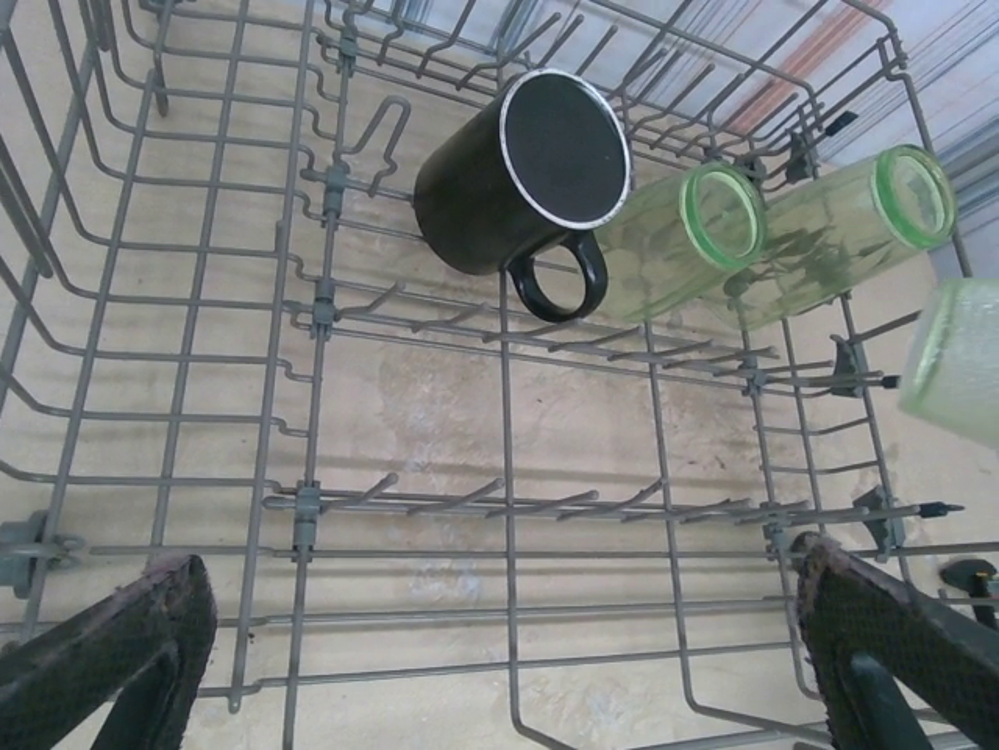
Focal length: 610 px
Could you tell me the width of the green tumbler near (882, 210)?
Answer: 6.8 cm
Which is farther out, the green tumbler near (882, 210) or the black mug?
Answer: the green tumbler
